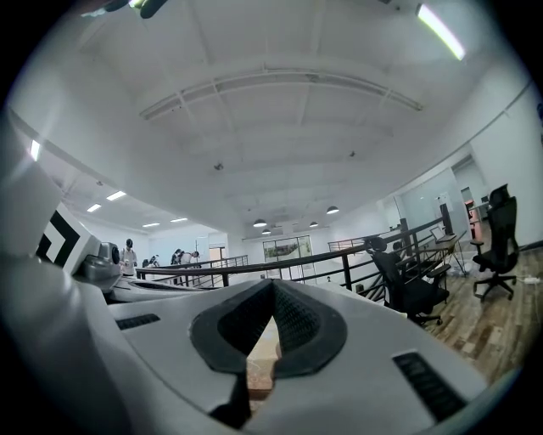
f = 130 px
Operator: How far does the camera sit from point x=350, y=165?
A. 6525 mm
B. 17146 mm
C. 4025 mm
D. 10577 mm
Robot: C.
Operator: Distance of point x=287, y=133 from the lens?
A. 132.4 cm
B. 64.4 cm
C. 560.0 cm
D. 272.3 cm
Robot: D.
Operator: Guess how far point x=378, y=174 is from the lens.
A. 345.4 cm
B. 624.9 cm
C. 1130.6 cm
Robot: A.
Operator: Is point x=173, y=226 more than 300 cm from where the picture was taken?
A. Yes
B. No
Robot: A.
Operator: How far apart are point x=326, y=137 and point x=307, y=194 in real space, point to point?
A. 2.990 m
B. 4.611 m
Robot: A.
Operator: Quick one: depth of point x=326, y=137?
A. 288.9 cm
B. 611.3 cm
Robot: A.
